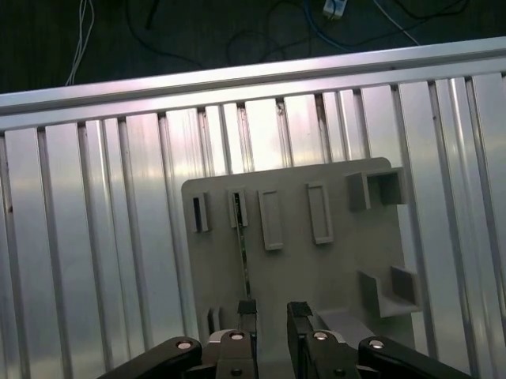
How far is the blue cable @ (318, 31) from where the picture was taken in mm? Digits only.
1158
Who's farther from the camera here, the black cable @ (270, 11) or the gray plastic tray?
black cable
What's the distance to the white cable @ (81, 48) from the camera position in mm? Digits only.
1135
